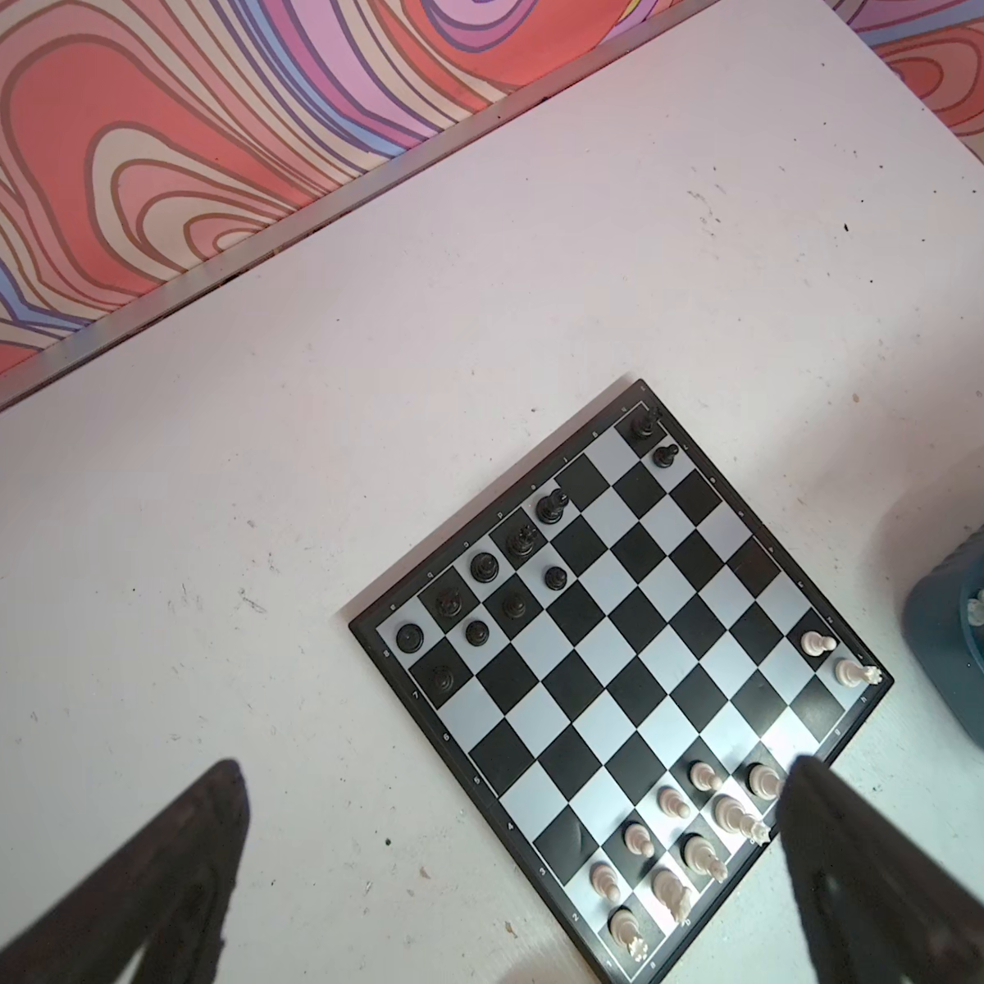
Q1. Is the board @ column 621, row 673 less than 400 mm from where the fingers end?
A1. Yep.

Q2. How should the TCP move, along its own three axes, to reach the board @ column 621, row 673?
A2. 81 mm right / 193 mm down / 222 mm forward.

